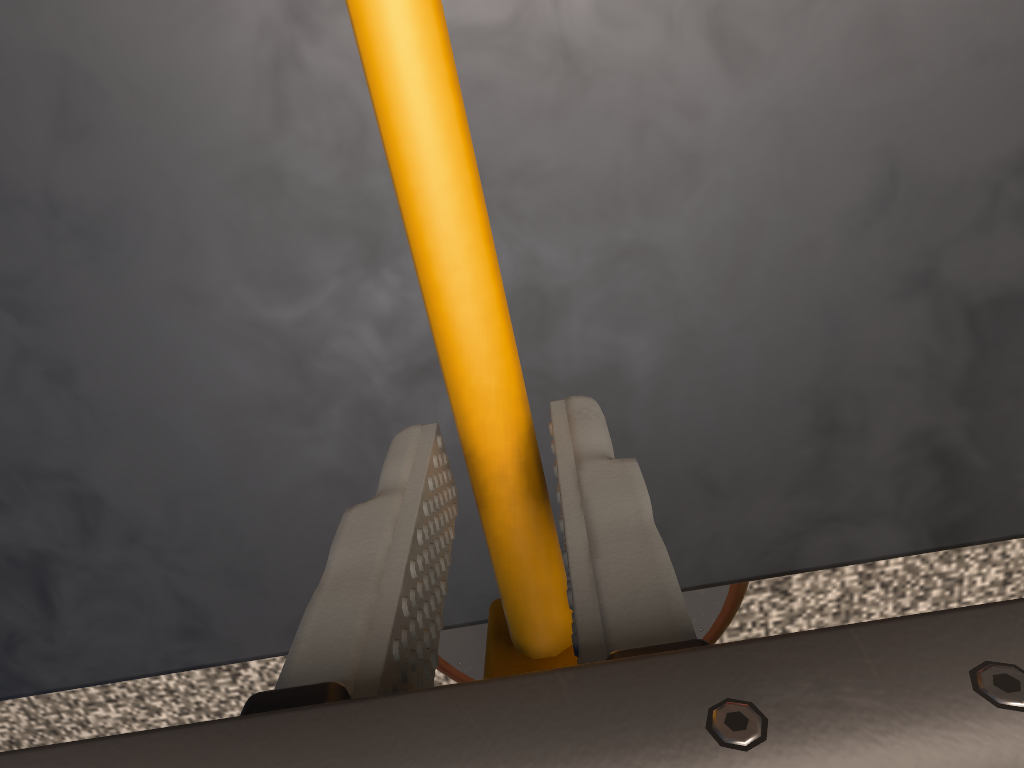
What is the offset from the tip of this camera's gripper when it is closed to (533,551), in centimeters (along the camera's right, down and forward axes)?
(0.7, 2.1, -0.7)

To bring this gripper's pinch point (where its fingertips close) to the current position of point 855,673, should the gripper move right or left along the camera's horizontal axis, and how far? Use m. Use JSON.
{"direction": "right", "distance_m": 0.031}

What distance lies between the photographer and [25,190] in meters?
0.416

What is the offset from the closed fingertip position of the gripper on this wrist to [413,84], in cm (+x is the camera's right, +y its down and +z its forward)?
(-1.4, -6.4, -3.9)

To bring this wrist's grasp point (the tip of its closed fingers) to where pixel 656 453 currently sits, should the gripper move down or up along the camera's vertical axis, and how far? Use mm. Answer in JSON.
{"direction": "down", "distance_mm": 35}

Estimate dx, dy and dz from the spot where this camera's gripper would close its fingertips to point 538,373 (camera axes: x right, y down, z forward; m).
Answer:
(0.020, -0.022, 0.314)

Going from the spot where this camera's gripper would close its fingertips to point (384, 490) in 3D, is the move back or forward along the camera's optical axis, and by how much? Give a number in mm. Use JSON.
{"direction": "back", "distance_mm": 26}

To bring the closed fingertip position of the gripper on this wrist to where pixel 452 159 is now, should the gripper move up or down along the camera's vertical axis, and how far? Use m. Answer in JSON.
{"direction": "up", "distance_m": 0.054}

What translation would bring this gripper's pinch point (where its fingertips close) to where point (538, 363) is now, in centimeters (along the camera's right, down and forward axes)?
(2.0, -2.9, 31.1)

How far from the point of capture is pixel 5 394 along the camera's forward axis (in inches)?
18.53

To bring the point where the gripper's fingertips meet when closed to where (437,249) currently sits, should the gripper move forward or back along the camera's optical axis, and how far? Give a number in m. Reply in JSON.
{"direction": "back", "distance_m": 0.029}

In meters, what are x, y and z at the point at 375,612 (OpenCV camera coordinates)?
(-0.019, 0.032, 0.095)

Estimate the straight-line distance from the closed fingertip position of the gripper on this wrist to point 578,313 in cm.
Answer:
30.6

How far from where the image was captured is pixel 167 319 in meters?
0.449

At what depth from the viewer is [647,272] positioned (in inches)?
17.23

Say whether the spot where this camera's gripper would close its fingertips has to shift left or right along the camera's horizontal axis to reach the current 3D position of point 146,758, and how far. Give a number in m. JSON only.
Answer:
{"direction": "left", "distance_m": 0.032}

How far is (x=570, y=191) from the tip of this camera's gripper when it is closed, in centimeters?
29.9

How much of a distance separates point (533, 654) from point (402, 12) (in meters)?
0.131
